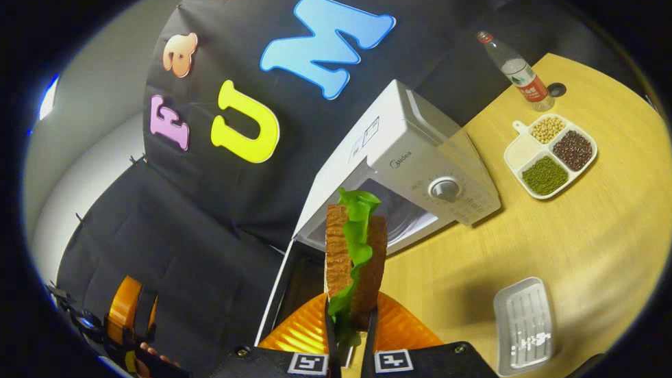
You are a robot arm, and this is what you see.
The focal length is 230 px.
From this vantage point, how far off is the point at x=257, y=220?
934 millimeters.
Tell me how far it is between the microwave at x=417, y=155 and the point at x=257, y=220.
845 millimeters.
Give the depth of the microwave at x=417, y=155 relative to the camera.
254 millimeters.
